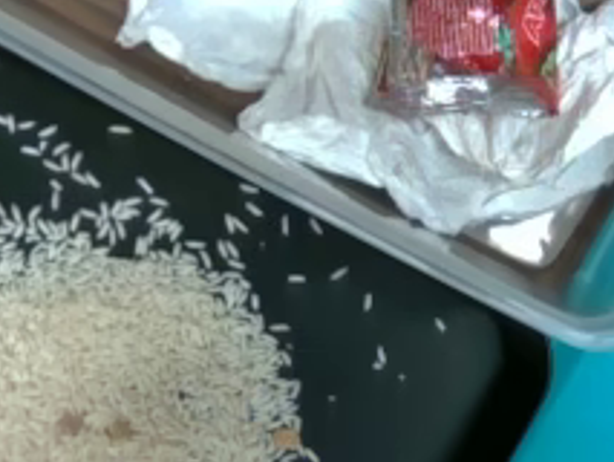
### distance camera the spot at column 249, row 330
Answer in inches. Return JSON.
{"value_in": 12.7}

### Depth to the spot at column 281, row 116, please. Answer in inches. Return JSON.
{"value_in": 10.8}

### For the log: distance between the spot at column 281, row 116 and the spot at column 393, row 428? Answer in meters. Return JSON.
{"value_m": 0.116}

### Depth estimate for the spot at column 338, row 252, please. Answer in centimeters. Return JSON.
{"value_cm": 32.0}

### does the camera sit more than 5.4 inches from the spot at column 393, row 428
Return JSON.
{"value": true}

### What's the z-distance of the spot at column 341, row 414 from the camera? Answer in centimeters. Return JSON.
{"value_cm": 32.0}

